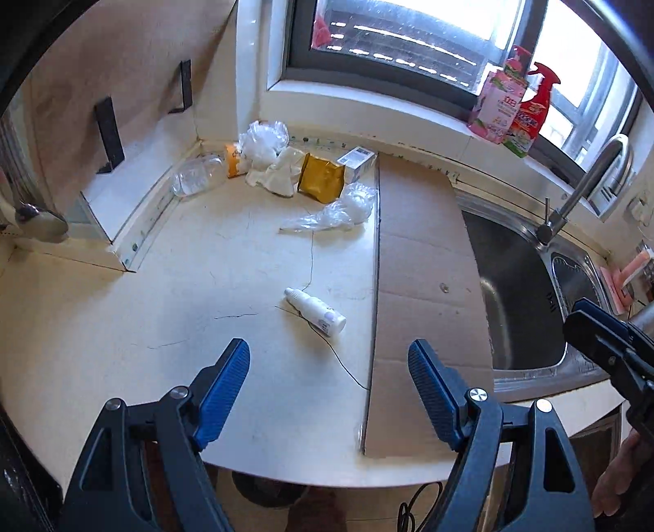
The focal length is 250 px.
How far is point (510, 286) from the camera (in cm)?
51.7
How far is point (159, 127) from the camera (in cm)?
25.5
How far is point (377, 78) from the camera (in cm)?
43.8
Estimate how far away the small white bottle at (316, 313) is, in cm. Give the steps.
Physical size: about 7.5 cm
Edges: (284, 292), (342, 330)
Size in the image = sqrt((342 - 284)^2 + (330 - 292)^2) = 69 px
Distance from the camera = focal length * physical size / size in the image = 250 * 7.5 / 69 = 27.2 cm
